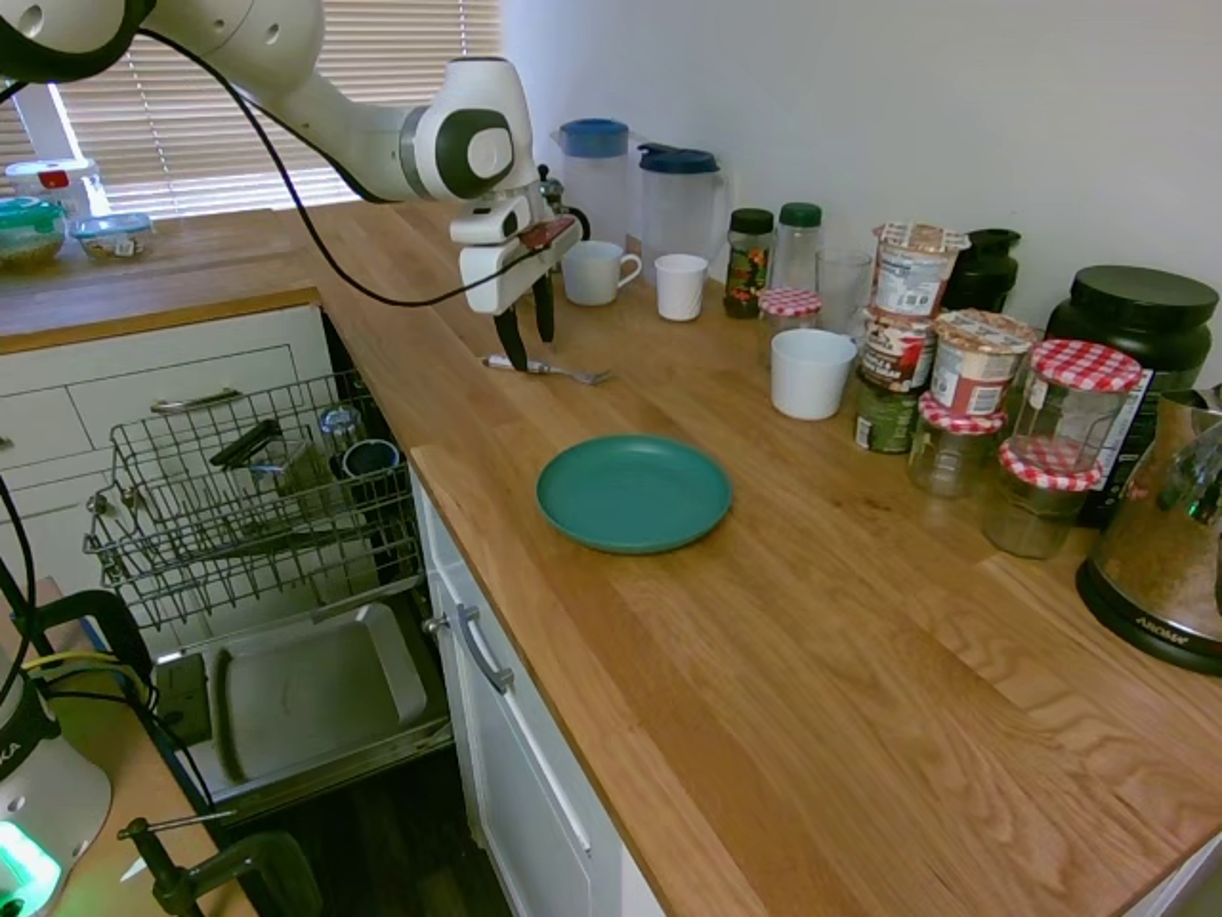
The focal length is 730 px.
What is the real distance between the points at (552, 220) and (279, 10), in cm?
44.5
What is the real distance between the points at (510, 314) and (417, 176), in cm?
19.6
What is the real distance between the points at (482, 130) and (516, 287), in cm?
18.9
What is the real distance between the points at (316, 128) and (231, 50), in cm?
18.4
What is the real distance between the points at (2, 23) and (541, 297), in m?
0.64
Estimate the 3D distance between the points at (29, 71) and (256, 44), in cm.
17.1
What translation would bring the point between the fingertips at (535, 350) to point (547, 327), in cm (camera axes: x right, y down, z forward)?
1.3, -3.4, 2.1
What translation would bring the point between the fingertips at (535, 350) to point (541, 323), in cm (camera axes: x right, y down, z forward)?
0.6, -3.9, 2.1
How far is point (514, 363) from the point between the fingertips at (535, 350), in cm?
4.9
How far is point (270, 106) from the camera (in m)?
0.64
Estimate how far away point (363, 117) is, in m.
0.75
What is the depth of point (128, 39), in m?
0.42
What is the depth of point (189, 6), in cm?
48.9
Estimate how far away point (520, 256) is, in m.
0.88
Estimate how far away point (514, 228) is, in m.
0.82
